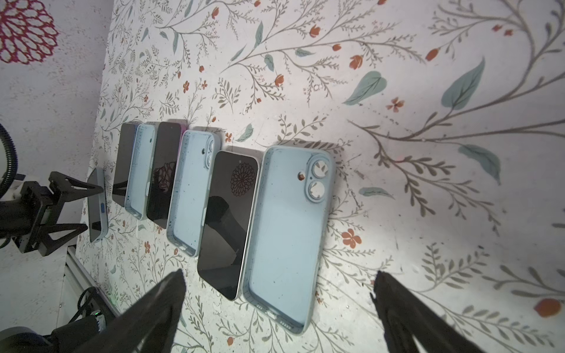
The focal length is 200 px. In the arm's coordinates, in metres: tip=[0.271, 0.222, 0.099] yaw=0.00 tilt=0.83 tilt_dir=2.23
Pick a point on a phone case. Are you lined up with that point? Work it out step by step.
Phone case: pixel (146, 134)
Spot straight below the gripper: (335, 249)
Offset right in the image ≈ -0.329 m
Offset up in the image ≈ 0.151 m
Image right, in the arm's axes = (cos(yaw), sin(yaw)) = (cos(0.00), sin(0.00)) = (1.000, 0.000)
Image up, in the arm's axes = (-sin(yaw), cos(yaw)) = (0.000, 1.000)
Move = offset right × image right + offset up × image up = -0.329 × (1.000, 0.000) + 0.151 × (0.000, 1.000) = (-0.329, 0.151) m
New position = tip + move = (0.271, 0.222) + (-0.329, 0.151) = (-0.058, 0.373) m
Distance to move = √((-0.329)² + 0.151²) = 0.362 m
Lined up (within 0.02 m)? 0.362 ≥ 0.02, so no
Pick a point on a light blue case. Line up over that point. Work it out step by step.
Light blue case: pixel (291, 215)
Spot straight below the gripper: (335, 249)
Offset right in the image ≈ -0.040 m
Offset up in the image ≈ 0.026 m
Image right, in the arm's axes = (cos(yaw), sin(yaw)) = (cos(0.00), sin(0.00)) = (1.000, 0.000)
Image up, in the arm's axes = (-sin(yaw), cos(yaw)) = (0.000, 1.000)
Move = offset right × image right + offset up × image up = -0.040 × (1.000, 0.000) + 0.026 × (0.000, 1.000) = (-0.040, 0.026) m
New position = tip + move = (0.271, 0.222) + (-0.040, 0.026) = (0.231, 0.248) m
Distance to move = √((-0.040)² + 0.026²) = 0.048 m
Lined up before the move (within 0.02 m)? 0.048 ≥ 0.02, so no
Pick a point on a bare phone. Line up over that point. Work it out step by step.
Bare phone: pixel (169, 130)
Spot straight below the gripper: (335, 249)
Offset right in the image ≈ -0.239 m
Offset up in the image ≈ 0.138 m
Image right, in the arm's axes = (cos(yaw), sin(yaw)) = (cos(0.00), sin(0.00)) = (1.000, 0.000)
Image up, in the arm's axes = (-sin(yaw), cos(yaw)) = (0.000, 1.000)
Move = offset right × image right + offset up × image up = -0.239 × (1.000, 0.000) + 0.138 × (0.000, 1.000) = (-0.239, 0.138) m
New position = tip + move = (0.271, 0.222) + (-0.239, 0.138) = (0.032, 0.360) m
Distance to move = √((-0.239)² + 0.138²) = 0.276 m
Lined up before the move (within 0.02 m)? 0.276 ≥ 0.02, so no
